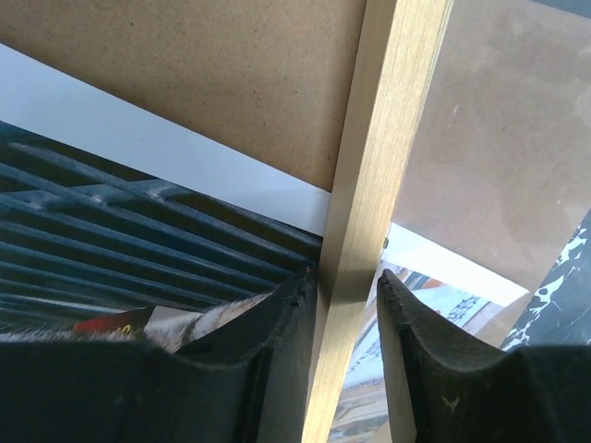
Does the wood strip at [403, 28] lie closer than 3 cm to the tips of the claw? no
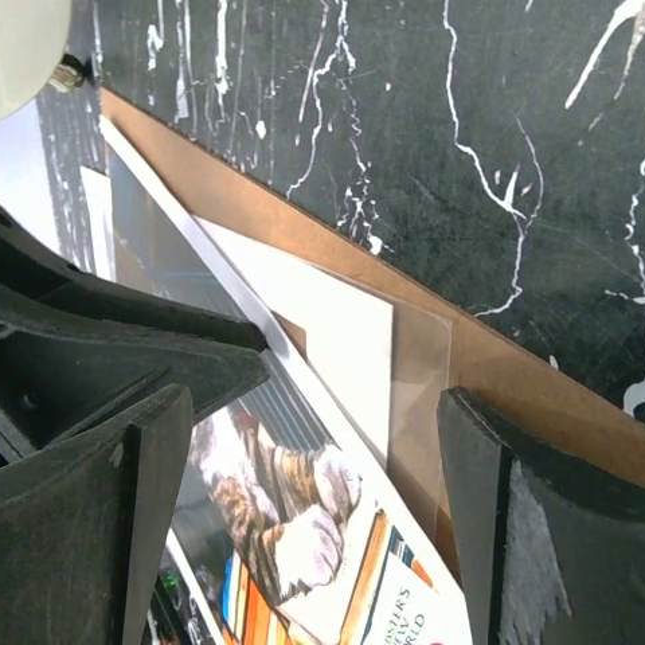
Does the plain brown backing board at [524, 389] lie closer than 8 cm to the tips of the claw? yes
